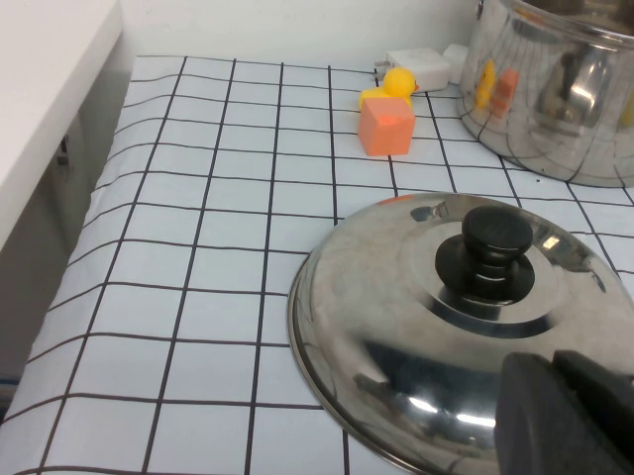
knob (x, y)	(492, 247)
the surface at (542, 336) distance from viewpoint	11.8 inches.
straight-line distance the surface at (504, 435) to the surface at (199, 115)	18.4 inches.
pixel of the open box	Not found.
